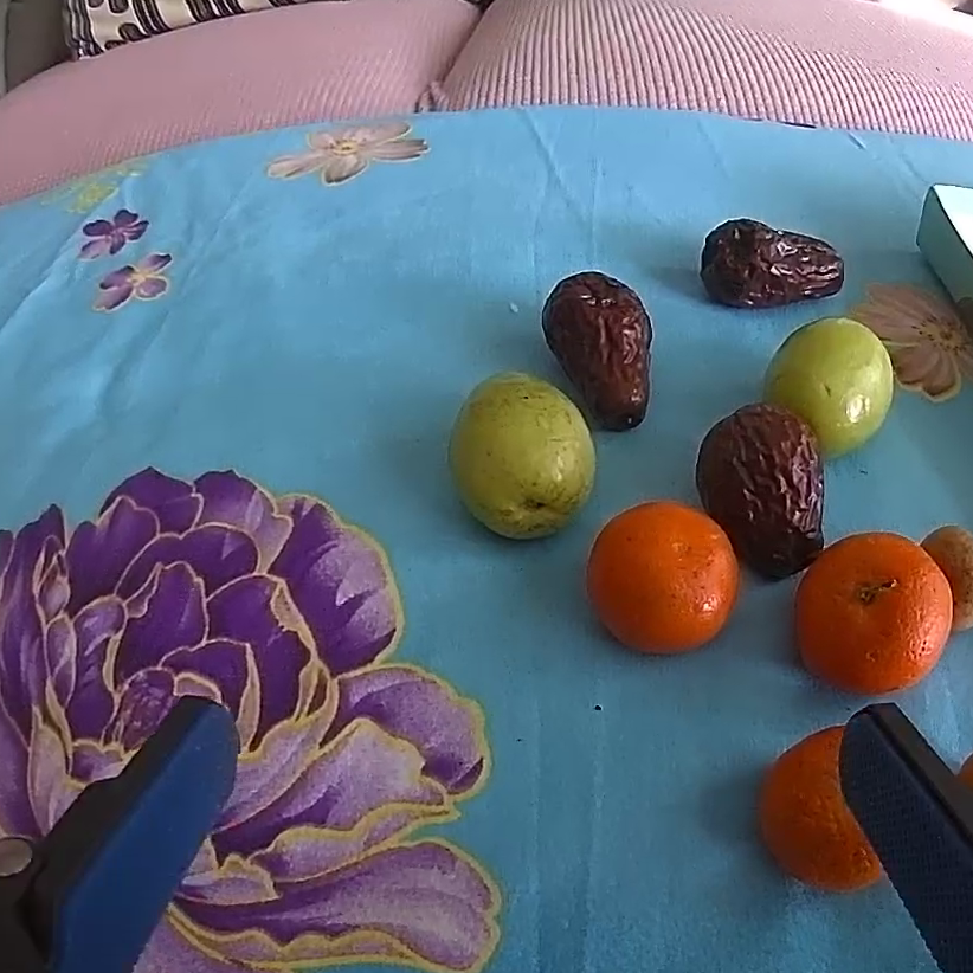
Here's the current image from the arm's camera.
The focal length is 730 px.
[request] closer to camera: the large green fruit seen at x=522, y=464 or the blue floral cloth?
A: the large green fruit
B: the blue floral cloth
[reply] A
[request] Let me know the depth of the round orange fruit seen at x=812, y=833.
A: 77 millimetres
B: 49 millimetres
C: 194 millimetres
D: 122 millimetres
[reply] D
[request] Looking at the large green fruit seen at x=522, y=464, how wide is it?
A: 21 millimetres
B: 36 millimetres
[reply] B
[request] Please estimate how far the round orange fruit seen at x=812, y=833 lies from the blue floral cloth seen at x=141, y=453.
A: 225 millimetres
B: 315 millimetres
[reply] A
